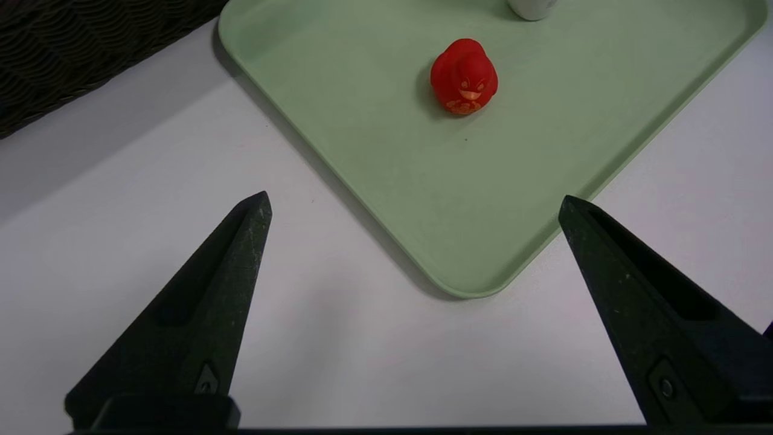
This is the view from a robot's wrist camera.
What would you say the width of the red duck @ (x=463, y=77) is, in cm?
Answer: 4.2 centimetres
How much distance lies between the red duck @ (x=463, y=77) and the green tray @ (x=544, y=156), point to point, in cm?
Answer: 8.3 centimetres
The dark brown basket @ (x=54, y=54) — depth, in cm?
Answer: 21.0 centimetres
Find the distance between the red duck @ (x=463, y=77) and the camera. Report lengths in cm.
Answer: 24.5 centimetres
